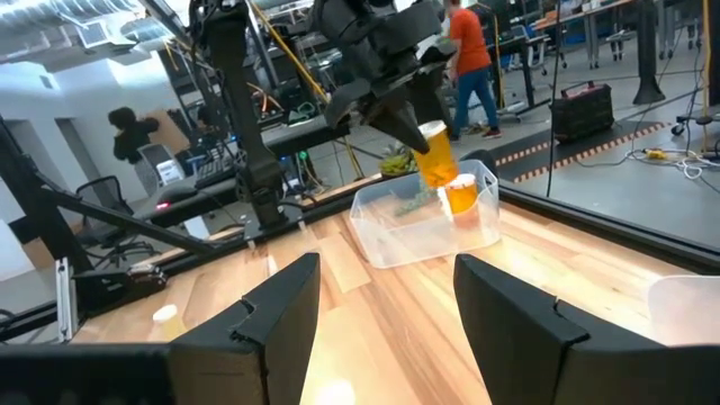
Camera-wise, the person @ (467, 52) or the small orange medicine bottle @ (435, 152), which is closer?
a) the small orange medicine bottle
b) the person
a) the small orange medicine bottle
From the camera, how far is the point at (290, 224)?
a) 132.5 centimetres
b) 75.0 centimetres
b) 75.0 centimetres
How far is the point at (303, 326) to the person @ (467, 52)?
a) 376.4 centimetres
b) 2048.5 centimetres
c) 1164.6 centimetres
d) 662.1 centimetres
a) 376.4 centimetres
